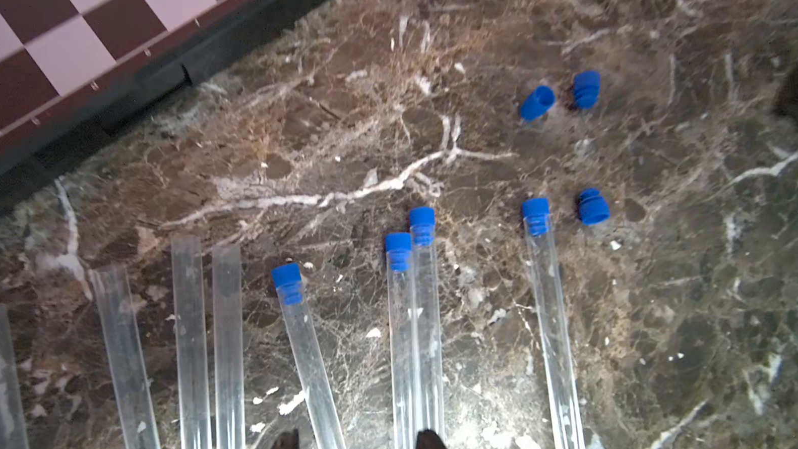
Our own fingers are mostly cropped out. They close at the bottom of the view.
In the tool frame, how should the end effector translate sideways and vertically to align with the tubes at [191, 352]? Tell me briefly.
Shift 0.089 m to the left and 0.043 m down.
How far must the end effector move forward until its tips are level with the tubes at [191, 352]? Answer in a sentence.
The forward distance from the fingertips along the tool axis to the tubes at [191, 352] is 0.082 m.
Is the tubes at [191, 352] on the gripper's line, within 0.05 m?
no
